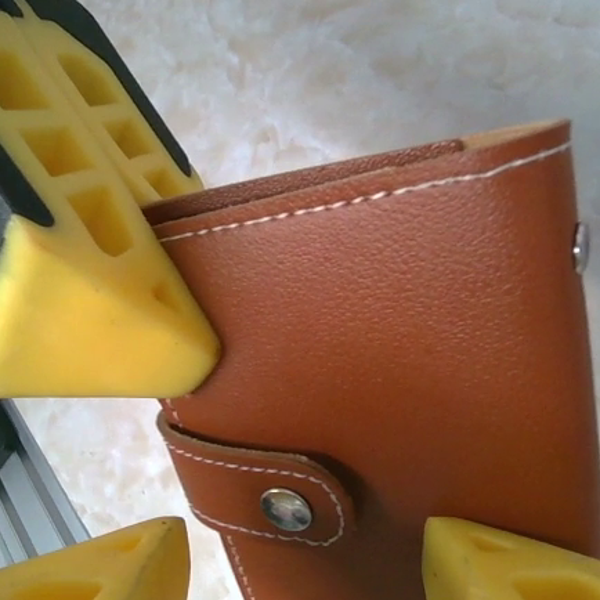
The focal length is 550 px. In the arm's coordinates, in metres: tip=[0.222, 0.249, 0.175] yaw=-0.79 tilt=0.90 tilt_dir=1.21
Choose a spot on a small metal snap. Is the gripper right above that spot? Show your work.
Small metal snap: pixel (286, 510)
Going straight down, the gripper lands at: (316, 542)
Gap right in the picture: about -0.004 m
Gap up in the picture: about 0.006 m
Picture right, in the arm's axes = (cos(yaw), sin(yaw)) = (cos(-0.79), sin(-0.79)) = (0.704, -0.710)
Picture up, in the arm's axes = (-sin(yaw), cos(yaw)) = (0.710, 0.704)
Move = gap right * picture right + gap up * picture up = -0.004 * (0.704, -0.710) + 0.006 * (0.710, 0.704) = (0.001, 0.007) m
Goal = tip + move = (0.222, 0.249) + (0.001, 0.007) = (0.223, 0.256) m
Length of the move = sqrt(0.001^2 + 0.007^2) = 0.007 m
Lined up (within 0.02 m)? 0.007 < 0.02, so yes
